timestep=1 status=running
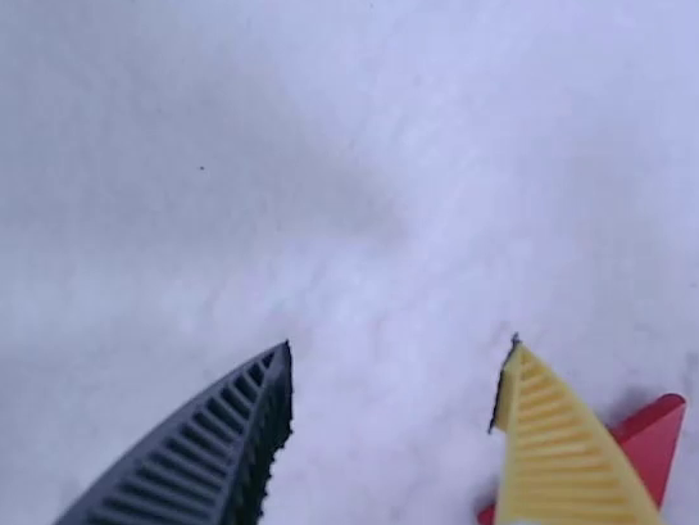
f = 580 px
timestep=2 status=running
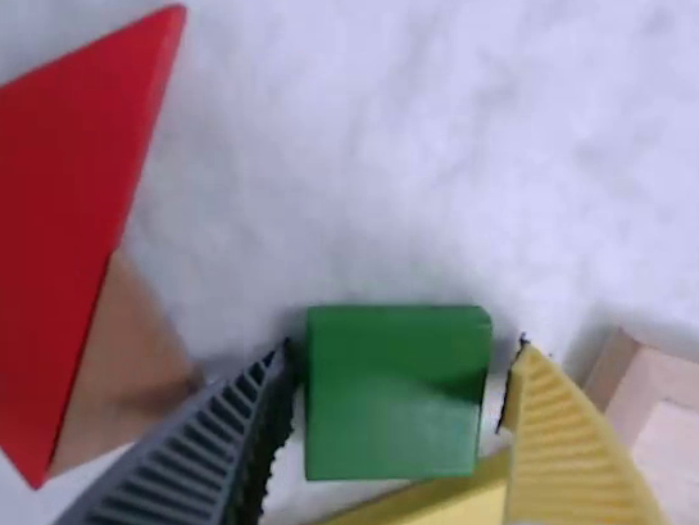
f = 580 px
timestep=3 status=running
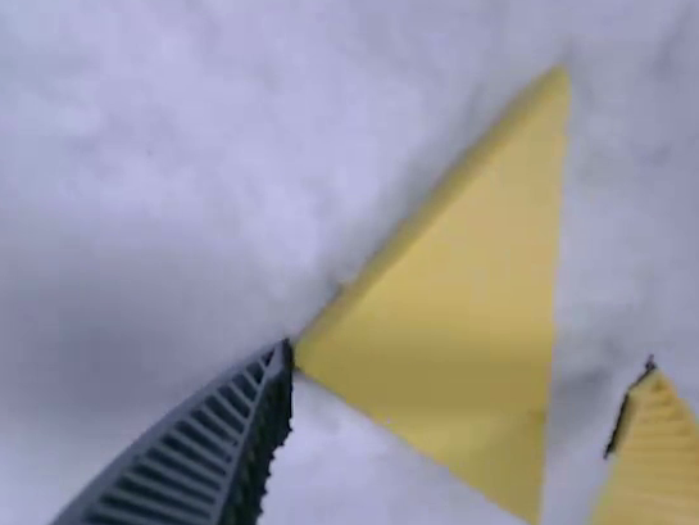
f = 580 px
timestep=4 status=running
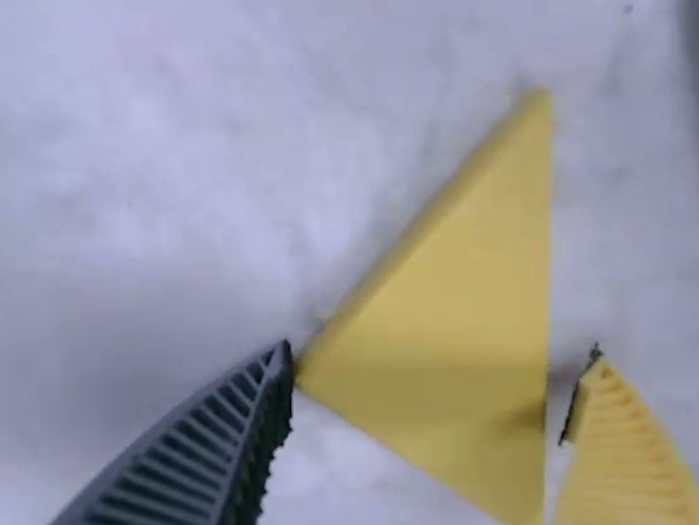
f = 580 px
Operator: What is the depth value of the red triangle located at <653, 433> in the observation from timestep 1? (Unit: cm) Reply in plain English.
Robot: It's 16.3 cm away.
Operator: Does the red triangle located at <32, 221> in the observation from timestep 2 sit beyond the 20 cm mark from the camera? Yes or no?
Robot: no
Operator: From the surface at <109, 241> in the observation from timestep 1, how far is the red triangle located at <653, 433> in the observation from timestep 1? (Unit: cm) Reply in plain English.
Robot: Approximately 15.5 cm.
